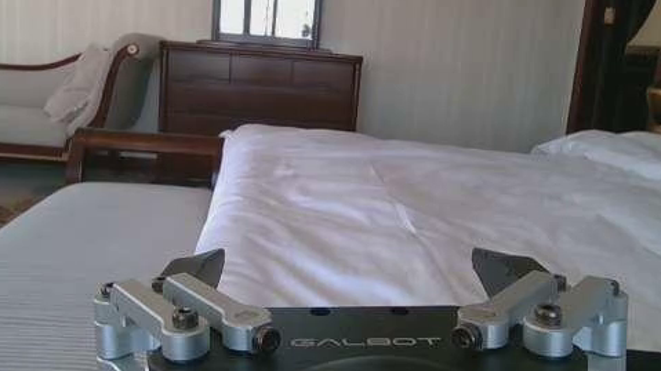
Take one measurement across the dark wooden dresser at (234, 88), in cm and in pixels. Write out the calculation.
Actual span ≈ 112.2 cm
Endpoints: (161, 86), (357, 94)
Span in pixels = √((357 - 161)² + (94 - 86)²) = 196 px
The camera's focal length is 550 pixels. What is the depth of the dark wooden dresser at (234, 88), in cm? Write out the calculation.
Distance from the camera = focal length × actual span / span in pixels = 550 × 112.2 / 196 = 314.8 cm
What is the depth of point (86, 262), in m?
1.019
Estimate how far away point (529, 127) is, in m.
3.797
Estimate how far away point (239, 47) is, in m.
3.095
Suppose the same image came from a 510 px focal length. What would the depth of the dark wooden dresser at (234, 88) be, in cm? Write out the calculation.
Distance from the camera = focal length × actual span / span in pixels = 510 × 112.2 / 196 = 291.9 cm
